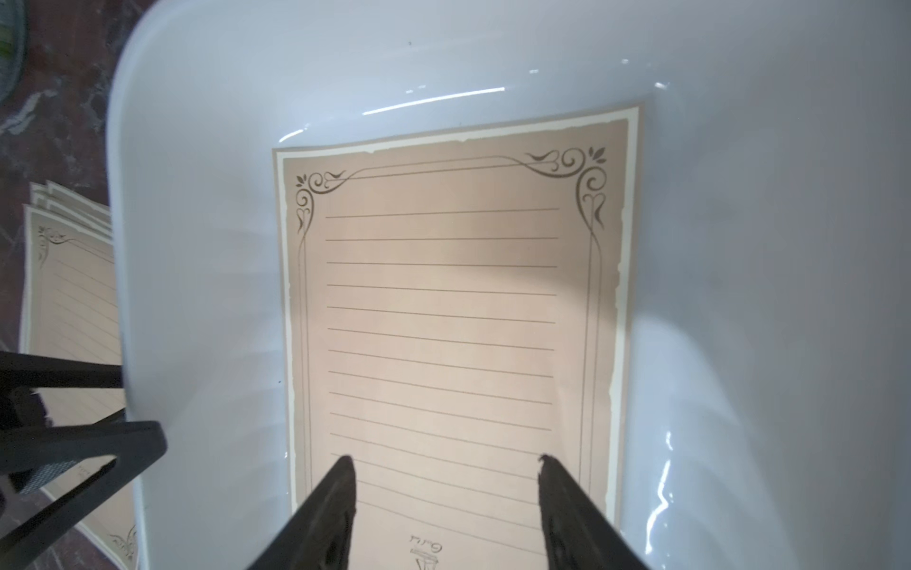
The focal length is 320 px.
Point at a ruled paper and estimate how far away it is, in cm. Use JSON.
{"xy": [457, 244], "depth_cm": 15.5}
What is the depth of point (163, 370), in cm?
15.6
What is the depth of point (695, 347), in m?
0.13
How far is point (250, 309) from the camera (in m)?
0.19
